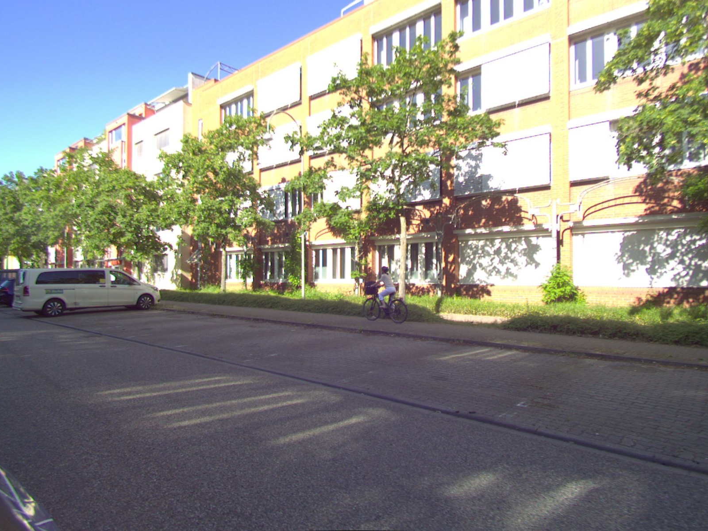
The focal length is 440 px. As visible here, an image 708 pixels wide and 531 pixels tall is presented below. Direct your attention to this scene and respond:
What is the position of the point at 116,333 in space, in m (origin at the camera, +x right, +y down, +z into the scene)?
(-6.61, 1.85, 12.38)

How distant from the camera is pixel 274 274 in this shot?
3077 cm

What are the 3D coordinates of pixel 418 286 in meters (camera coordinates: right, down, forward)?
(2.97, 0.96, 20.14)

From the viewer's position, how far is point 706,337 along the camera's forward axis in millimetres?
9311

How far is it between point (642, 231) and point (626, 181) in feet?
5.58

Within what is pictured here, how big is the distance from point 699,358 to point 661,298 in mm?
7802

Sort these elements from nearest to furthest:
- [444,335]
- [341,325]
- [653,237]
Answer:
[444,335] < [341,325] < [653,237]

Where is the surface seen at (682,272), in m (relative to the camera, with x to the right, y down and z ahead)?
(10.46, 0.23, 13.94)

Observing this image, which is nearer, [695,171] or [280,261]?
[695,171]

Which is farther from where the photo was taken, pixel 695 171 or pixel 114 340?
pixel 695 171

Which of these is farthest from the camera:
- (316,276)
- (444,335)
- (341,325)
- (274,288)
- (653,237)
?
(274,288)

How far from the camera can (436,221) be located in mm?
19635

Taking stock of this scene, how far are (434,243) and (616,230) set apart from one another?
723 cm

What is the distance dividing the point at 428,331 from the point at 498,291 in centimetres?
752

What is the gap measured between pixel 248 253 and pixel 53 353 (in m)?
20.3

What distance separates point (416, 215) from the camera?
2028cm

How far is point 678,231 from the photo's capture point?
552 inches

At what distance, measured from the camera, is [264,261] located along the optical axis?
28249 mm

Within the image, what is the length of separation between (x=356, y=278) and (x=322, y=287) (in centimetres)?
360

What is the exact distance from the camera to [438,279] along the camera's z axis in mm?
20127

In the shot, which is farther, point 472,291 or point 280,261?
point 280,261

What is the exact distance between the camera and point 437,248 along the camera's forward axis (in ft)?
60.5

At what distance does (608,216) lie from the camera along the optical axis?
49.7ft
